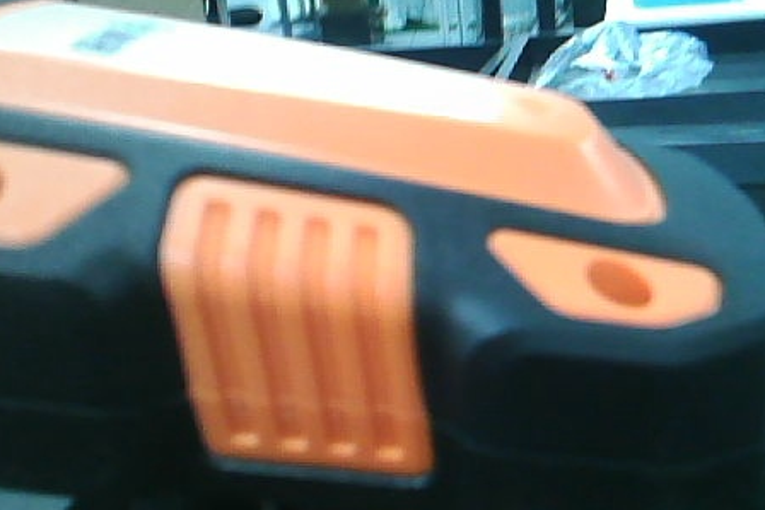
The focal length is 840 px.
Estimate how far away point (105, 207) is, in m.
0.067
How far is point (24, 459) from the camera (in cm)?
7.0
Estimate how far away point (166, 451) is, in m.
0.071
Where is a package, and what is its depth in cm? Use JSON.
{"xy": [610, 60], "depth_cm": 151.1}
